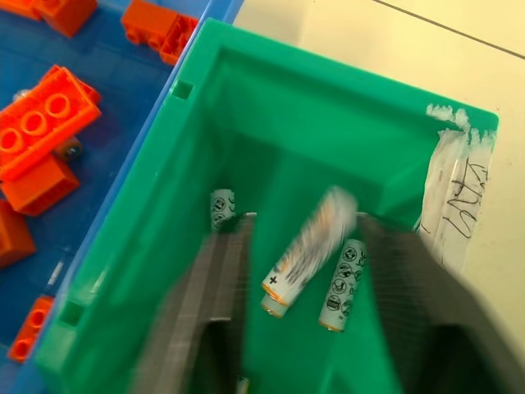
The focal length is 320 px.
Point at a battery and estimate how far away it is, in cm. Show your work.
Pixel: (338, 301)
Opposite edges: (331, 281), (355, 288)
Apparent size = √((355 − 331)² + (288 − 281)²) = 25 px
Actual size ≈ 1.2 cm
Distance = focal length × actual size ÷ apparent size = 320 × 1.2 ÷ 25 = 15.4 cm
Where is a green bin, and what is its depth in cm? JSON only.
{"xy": [248, 141], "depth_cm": 18.2}
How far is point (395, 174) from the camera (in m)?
0.157
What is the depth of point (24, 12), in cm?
20.3
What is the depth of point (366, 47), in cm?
20.4
